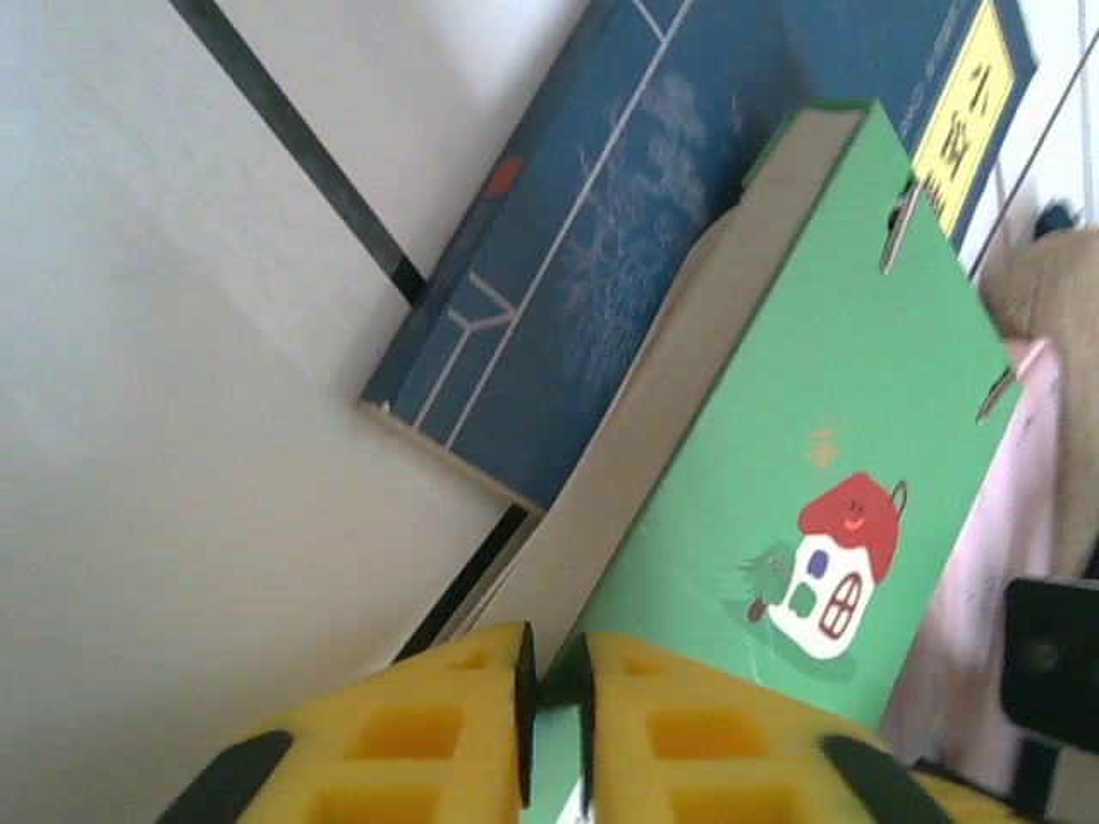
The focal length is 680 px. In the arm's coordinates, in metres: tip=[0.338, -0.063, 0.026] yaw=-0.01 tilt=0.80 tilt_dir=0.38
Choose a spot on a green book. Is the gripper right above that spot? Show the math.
Green book: at (783, 548)
Where the gripper would land: (556, 663)
Error right in the image ≈ 0.040 m
Error up in the image ≈ 0.009 m
Image right, in the arm's axes = (cos(yaw), sin(yaw)) = (cos(-0.01), sin(-0.01)) = (1.000, -0.010)
Image up, in the arm's axes = (-sin(yaw), cos(yaw)) = (0.010, 1.000)
Move = error right * image right + error up * image up = 0.040 * (1.000, -0.010) + 0.009 * (0.010, 1.000) = (0.040, 0.009) m
Target = tip + move = (0.338, -0.063) + (0.040, 0.009) = (0.378, -0.054) m
Distance to move = sqrt(0.040^2 + 0.009^2) = 0.041 m
Lined up (within 0.02 m)? 0.041 >= 0.02, so no
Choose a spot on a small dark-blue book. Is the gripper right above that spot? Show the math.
Small dark-blue book: at (661, 98)
Where the gripper would land: (556, 663)
Error right in the image ≈ 0.029 m
Error up in the image ≈ 0.079 m
Image right, in the arm's axes = (cos(yaw), sin(yaw)) = (cos(-0.01), sin(-0.01)) = (1.000, -0.010)
Image up, in the arm's axes = (-sin(yaw), cos(yaw)) = (0.010, 1.000)
Move = error right * image right + error up * image up = 0.029 * (1.000, -0.010) + 0.079 * (0.010, 1.000) = (0.030, 0.079) m
Target = tip + move = (0.338, -0.063) + (0.030, 0.079) = (0.368, 0.016) m
Distance to move = sqrt(0.030^2 + 0.079^2) = 0.085 m
Lined up (within 0.02 m)? 0.085 >= 0.02, so no
